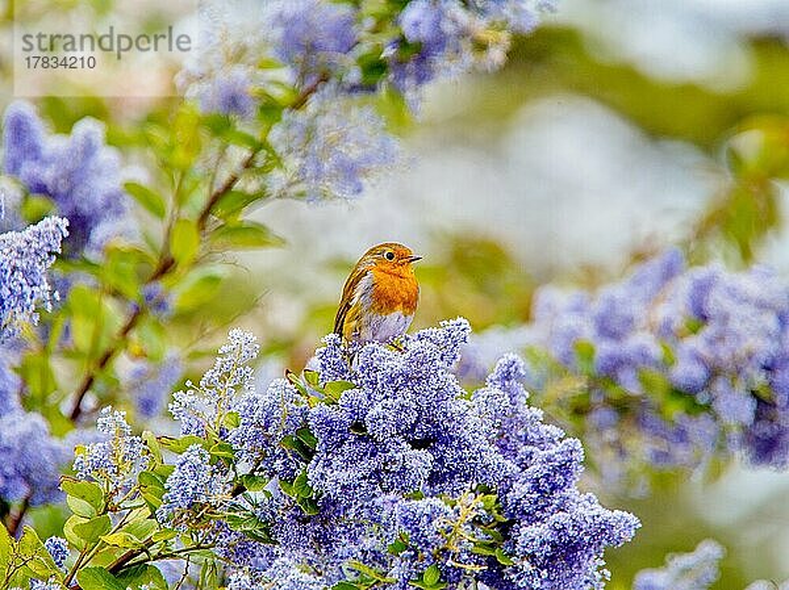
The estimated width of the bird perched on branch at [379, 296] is 0.06 m.
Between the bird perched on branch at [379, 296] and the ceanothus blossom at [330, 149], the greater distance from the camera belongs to the ceanothus blossom.
